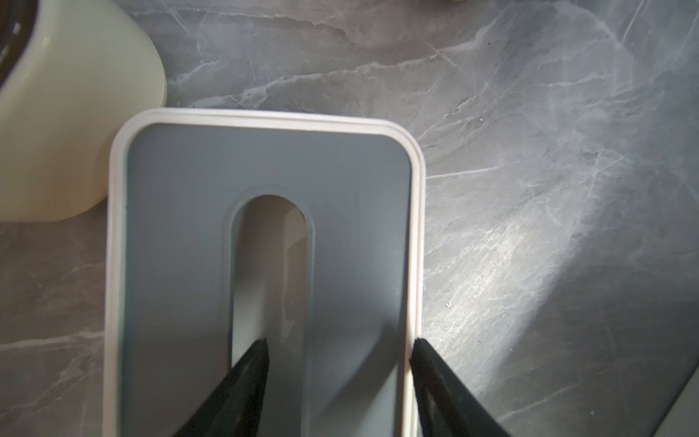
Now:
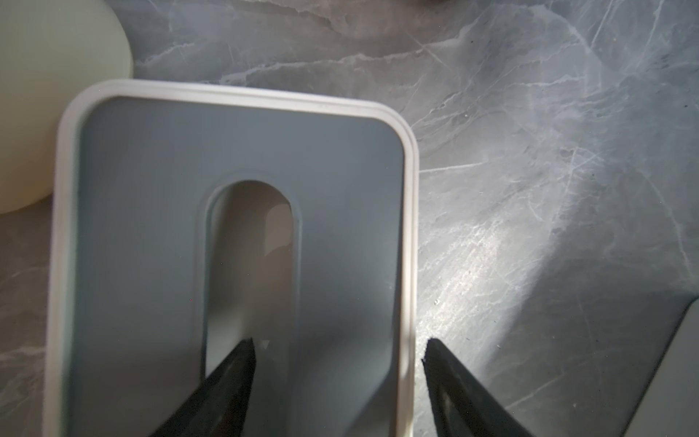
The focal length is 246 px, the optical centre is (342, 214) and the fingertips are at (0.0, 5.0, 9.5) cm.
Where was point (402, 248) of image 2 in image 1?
[409, 257]
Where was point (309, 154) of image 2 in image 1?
[322, 170]
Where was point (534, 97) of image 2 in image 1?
[556, 98]
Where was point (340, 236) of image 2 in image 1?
[350, 246]
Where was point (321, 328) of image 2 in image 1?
[332, 328]
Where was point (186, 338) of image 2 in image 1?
[215, 324]
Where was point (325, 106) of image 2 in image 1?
[336, 125]
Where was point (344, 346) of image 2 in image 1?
[353, 345]
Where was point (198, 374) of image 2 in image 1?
[226, 357]
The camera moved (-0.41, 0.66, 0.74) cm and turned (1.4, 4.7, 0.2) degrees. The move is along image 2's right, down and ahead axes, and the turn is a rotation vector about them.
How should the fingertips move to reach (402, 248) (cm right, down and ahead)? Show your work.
Match in image 1: (409, 257)
Lens distortion: small
Without the rotation = (409, 257) rotated by (-1.4, -4.7, -0.2) degrees = (388, 262)
Shift in x = 388 − 402 = -14 px
Pixels from centre = 388 − 342 = 46 px
Depth = (focal length × move right − pixels from centre × move ahead) / shift = (246 × (-0.41) − 46 × 0.74) / (-14) = (-100.86 − 34.04) / (-14) = -134.9 / (-14) = 9.6 cm
Right of the camera = (x − centre x) × depth / focal length = (402 − 342) × 9.6 / 246 = 2.3 cm
Down from the camera = (y − centre y) × depth / focal length = (248 − 214) × 9.6 / 246 = 1.3 cm
From the fingertips = (right, down, depth) − fingertips = (2.3, 1.3, 9.6) − (0.0, 5.0, 9.5) = (2.3, -3.7, 0.1) cm
Between the fingers? no
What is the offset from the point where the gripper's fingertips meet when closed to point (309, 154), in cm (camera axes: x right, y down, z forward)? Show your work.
Match in image 1: (322, 170)
Lens distortion: small
Without the rotation = (322, 170) rotated by (-1.4, -4.7, -0.2) degrees = (301, 176)
Shift in y = 176 − 154 = 22 px
Pixels from centre = 176 − 214 = -38 px
Depth = (focal length × move down − pixels from centre × move ahead) / shift = (246 × 0.66 − (-38) × 0.74) / 22 = (162.36 − (-28.12)) / 22 = 190.48 / 22 = 8.7 cm
Right of the camera = (x − centre x) × depth / focal length = (309 − 342) × 8.7 / 246 = -1.2 cm
Down from the camera = (y − centre y) × depth / focal length = (154 − 214) × 8.7 / 246 = -2.1 cm
From the fingertips = (right, down, depth) − fingertips = (-1.2, -2.1, 8.7) − (0.0, 5.0, 9.5) = (-1.2, -7.1, -0.8) cm
Between the fingers? no
